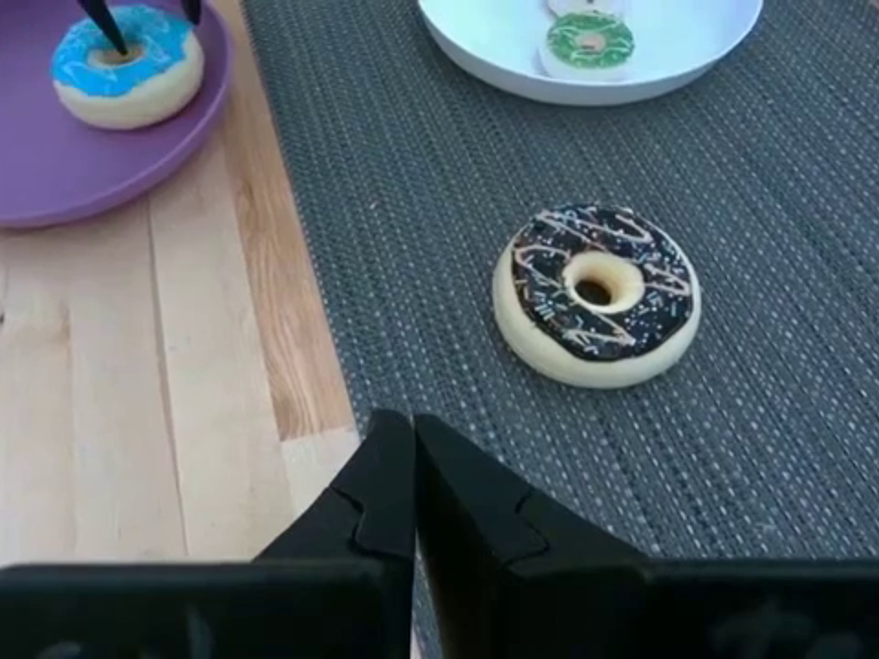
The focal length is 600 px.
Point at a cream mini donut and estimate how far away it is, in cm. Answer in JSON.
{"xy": [597, 290], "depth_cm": 25.1}
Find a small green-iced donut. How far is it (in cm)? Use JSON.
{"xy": [590, 48], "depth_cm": 31.8}
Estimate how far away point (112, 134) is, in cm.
33.3
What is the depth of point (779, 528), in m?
0.218
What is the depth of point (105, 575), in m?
0.035
